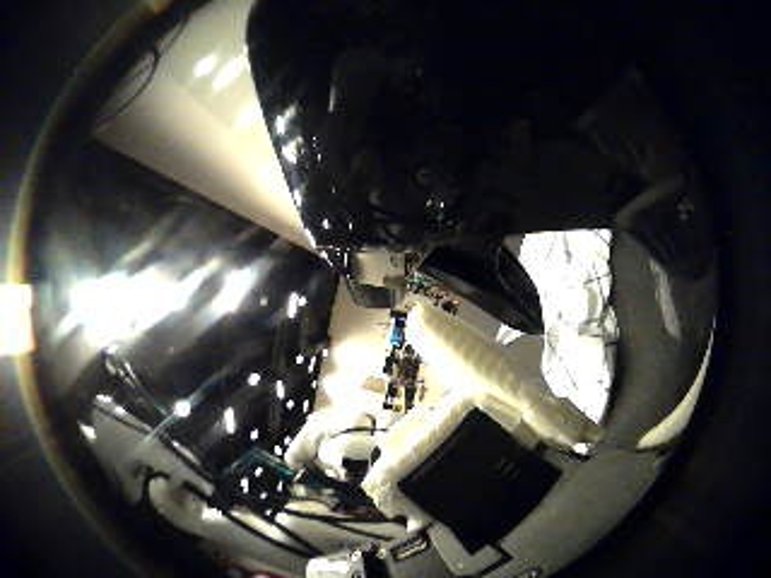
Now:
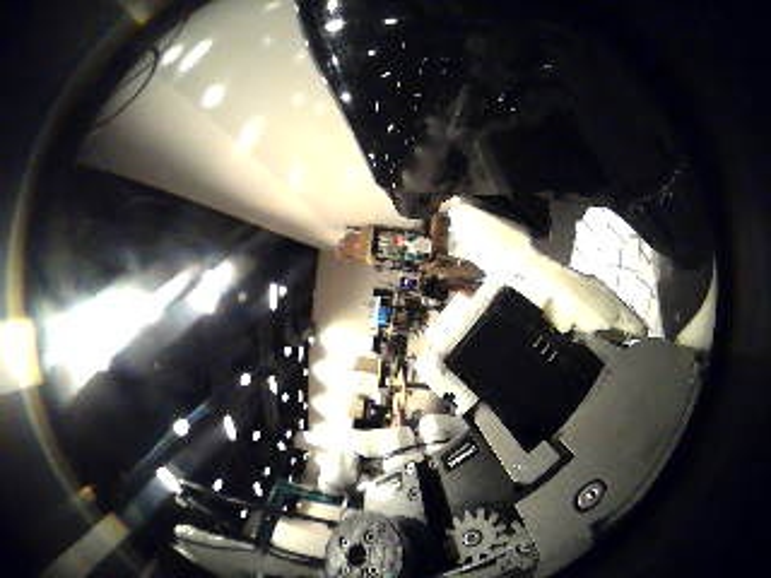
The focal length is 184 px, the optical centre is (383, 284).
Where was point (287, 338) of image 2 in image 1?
[301, 346]
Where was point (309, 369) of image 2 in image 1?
[318, 381]
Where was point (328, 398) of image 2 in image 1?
[333, 413]
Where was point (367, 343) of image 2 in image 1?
[380, 360]
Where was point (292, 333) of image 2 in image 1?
[307, 343]
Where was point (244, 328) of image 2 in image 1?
[262, 330]
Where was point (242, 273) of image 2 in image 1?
[266, 280]
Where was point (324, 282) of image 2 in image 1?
[343, 299]
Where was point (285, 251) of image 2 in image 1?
[308, 264]
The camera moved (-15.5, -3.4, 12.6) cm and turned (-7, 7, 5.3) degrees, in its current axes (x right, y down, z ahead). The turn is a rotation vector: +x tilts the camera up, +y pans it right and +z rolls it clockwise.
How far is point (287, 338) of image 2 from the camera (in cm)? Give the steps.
Match in image 1: (301, 346)
Lens distortion: too large to triangulate
Depth ≈ 481.0 cm
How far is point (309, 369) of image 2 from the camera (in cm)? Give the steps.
Match in image 1: (318, 381)
Lens distortion: too large to triangulate
Depth ≈ 587.6 cm
